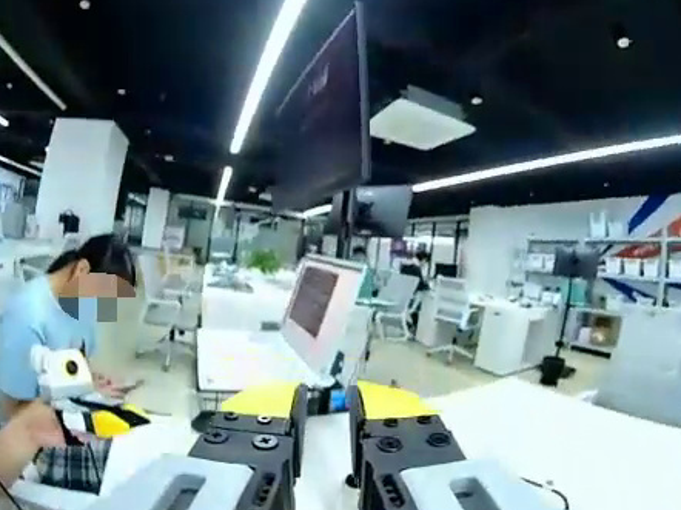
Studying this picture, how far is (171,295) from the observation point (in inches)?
108.74

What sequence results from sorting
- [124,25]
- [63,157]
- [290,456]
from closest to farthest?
[290,456]
[124,25]
[63,157]

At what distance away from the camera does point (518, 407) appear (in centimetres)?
77.2

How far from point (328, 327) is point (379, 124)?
2919 mm

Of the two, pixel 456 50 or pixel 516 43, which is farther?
pixel 456 50

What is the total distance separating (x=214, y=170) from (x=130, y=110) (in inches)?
67.53

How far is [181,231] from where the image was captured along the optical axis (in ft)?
15.292

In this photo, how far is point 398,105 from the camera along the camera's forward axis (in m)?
2.694

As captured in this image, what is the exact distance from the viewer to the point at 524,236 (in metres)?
4.981

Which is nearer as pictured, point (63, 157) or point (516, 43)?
point (516, 43)

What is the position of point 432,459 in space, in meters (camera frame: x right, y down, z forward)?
(0.022, 0.049, 0.064)

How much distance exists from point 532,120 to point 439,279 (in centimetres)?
223.3

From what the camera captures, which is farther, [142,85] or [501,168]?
[501,168]

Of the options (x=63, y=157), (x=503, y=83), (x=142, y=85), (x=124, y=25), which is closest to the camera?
(x=124, y=25)

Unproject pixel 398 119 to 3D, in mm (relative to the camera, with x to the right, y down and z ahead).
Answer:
(578, -1327, 2970)

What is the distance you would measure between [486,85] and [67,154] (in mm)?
5354

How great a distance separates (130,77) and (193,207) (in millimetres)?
2394

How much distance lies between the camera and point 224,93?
322.5 cm

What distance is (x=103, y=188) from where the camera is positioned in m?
3.756

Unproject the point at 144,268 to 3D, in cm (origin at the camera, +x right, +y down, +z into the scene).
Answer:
(-157.4, 13.2, 227.6)

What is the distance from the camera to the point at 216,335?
2.673 feet

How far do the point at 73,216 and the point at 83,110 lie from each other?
159.2 centimetres

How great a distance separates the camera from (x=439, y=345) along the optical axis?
3872mm
